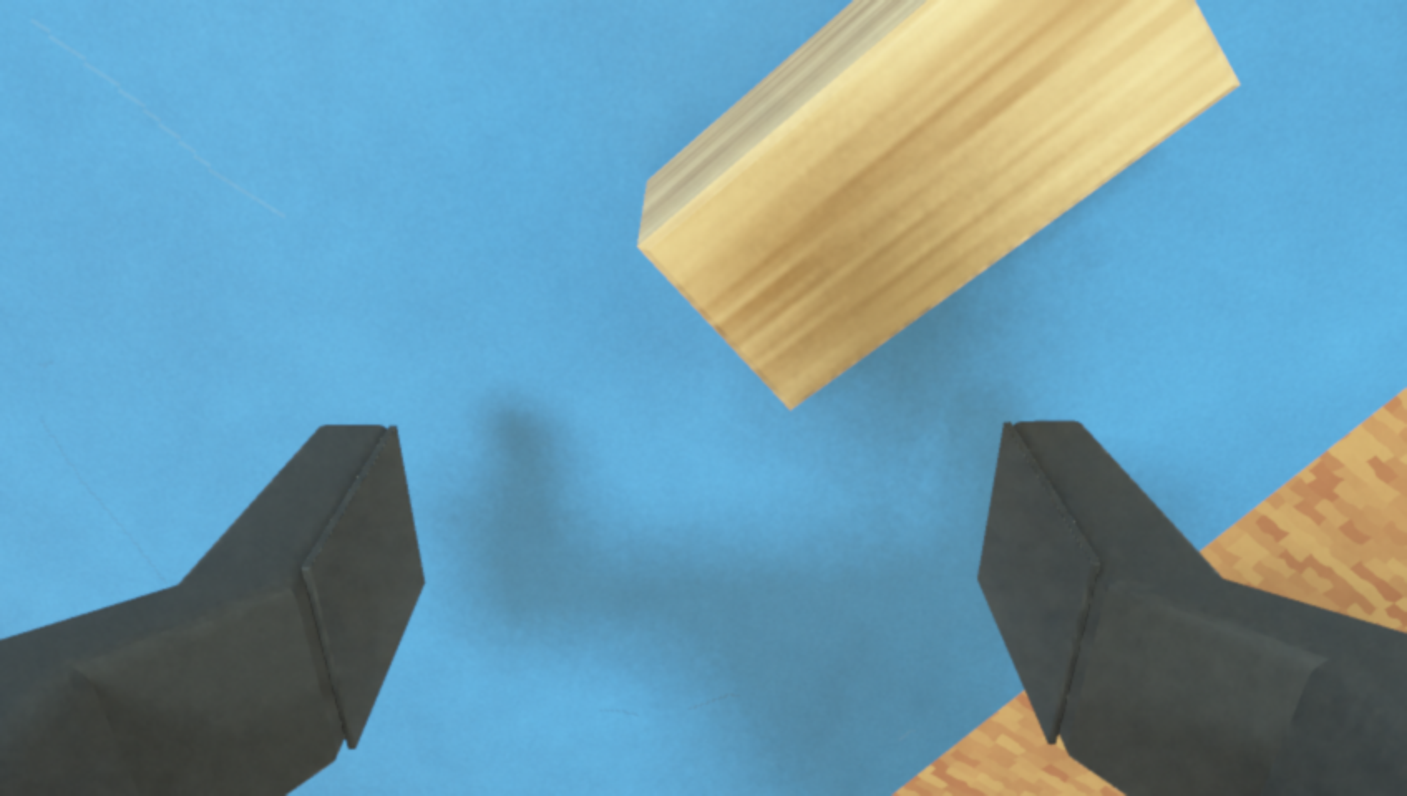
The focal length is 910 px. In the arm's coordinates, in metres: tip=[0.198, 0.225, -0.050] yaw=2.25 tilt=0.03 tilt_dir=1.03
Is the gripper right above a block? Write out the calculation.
Block: at (911, 165)
Spot straight below the gripper: (697, 351)
Offset right in the image: about 0.022 m
Offset up in the image: about 0.036 m
Image right, in the arm's axes = (cos(yaw), sin(yaw)) = (cos(2.25), sin(2.25)) = (-0.628, 0.778)
Image up, in the arm's axes = (-sin(yaw), cos(yaw)) = (-0.778, -0.628)
Move = offset right * image right + offset up * image up = 0.022 * (-0.628, 0.778) + 0.036 * (-0.778, -0.628) = (-0.042, -0.005) m
New position = tip + move = (0.198, 0.225) + (-0.042, -0.005) = (0.156, 0.220) m
Length of the move = sqrt((-0.042)^2 + (-0.005)^2) = 0.042 m
Lined up (within 0.02 m)? 0.042 >= 0.02, so no
